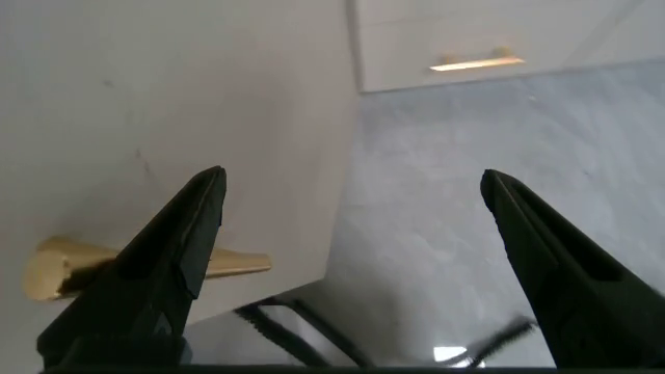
**In terms of distance from the camera, by what margin does pixel 581,111 exceed pixel 449,69? Answer in a sentence.**
I'd say 0.160 meters.

**Please tell me the depth of pixel 420,164 as seen from the camera. Answer in a sentence.**
It's about 0.774 meters away.

**what is distance of pixel 467,104 to the camera
Tell me briefly.**
Looks like 0.775 meters.

**Depth reading at pixel 487,226? Tell me briefly.**
0.731 meters or so.

**how far between pixel 420,164 and pixel 349,272
Tell me briefly.**
About 0.289 meters apart.

**depth of pixel 349,272
Tell me briefly.**
Maybe 0.743 meters.

**Pixel 593,127 — depth? Tell me briefly.**
Looks like 0.744 meters.

